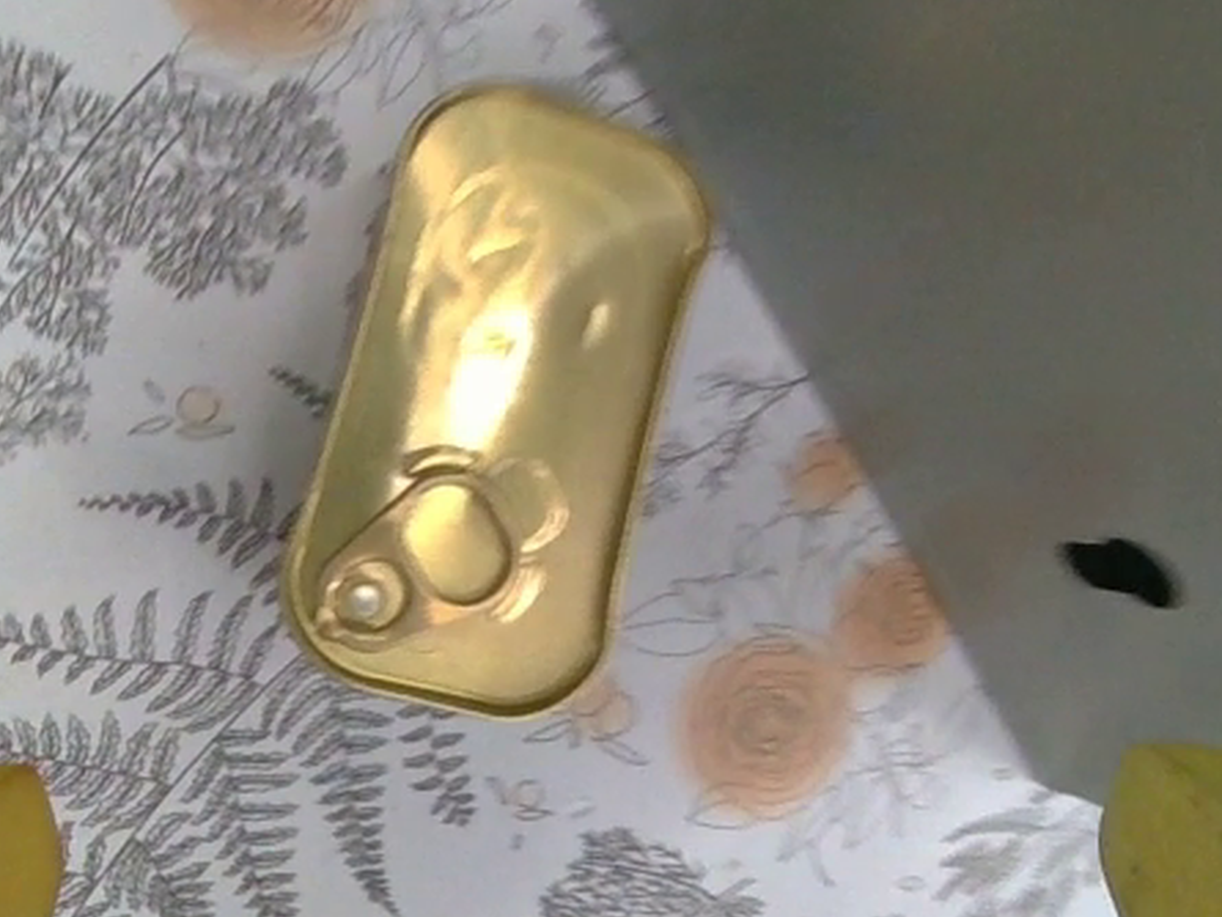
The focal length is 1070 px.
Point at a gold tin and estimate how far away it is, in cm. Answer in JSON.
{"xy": [454, 558], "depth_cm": 17.2}
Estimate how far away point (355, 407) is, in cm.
16.9
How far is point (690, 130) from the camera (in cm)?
22.7
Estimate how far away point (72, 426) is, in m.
0.202
